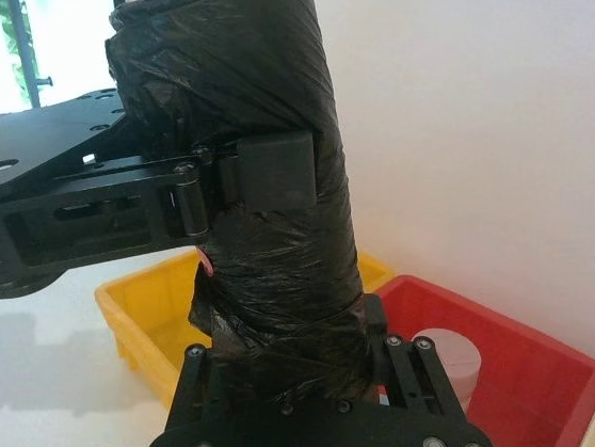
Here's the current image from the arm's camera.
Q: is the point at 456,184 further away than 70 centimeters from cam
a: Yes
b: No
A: b
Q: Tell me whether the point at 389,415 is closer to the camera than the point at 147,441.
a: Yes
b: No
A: a
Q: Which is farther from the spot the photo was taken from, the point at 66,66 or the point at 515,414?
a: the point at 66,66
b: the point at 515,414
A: a
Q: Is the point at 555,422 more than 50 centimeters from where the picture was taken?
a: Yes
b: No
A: b
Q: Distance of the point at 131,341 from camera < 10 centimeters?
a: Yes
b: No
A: b
